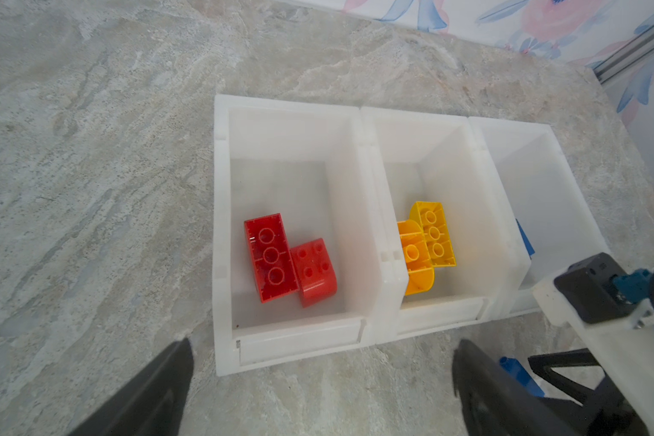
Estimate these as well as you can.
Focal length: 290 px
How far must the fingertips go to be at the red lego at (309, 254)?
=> roughly 16 cm
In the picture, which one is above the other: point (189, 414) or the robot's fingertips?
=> the robot's fingertips
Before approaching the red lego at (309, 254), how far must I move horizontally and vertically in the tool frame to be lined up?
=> left by 1 cm and down by 7 cm
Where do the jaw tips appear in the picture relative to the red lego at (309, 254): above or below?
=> below
